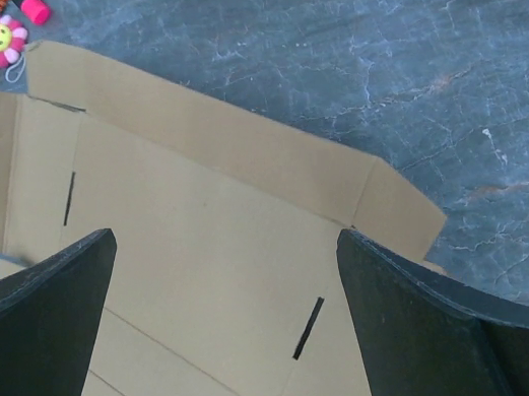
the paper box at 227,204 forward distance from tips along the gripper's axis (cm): 11.4
